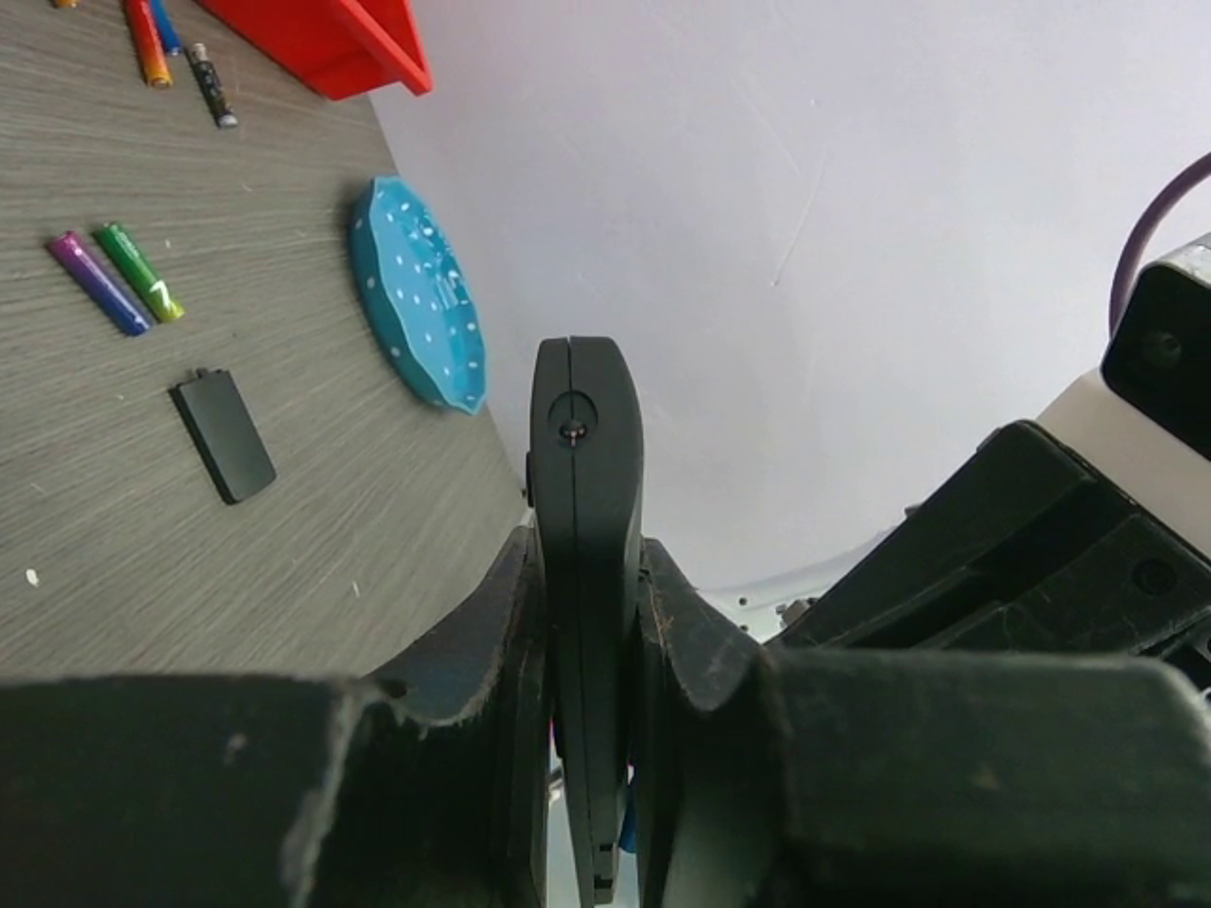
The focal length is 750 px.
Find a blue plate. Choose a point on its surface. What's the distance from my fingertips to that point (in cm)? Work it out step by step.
Where the fingertips would meet: pixel (590, 549), depth ≈ 14.9 cm
Blue plate: pixel (413, 292), depth ≈ 60.2 cm
Ahead = object depth − fingertip depth = 60.2 − 14.9 = 45.3 cm
Right of the fingertips ≈ -15.4 cm
Down from the fingertips ≈ -15.3 cm
Distance = √(ahead² + right² + down²) = √(45.3² + (-15.4)² + (-15.3)²) = 50.2 cm
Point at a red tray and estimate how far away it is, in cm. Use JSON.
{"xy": [347, 48], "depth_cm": 48.5}
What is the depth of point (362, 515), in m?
0.437
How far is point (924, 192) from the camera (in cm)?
70.0
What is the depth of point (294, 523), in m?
0.368
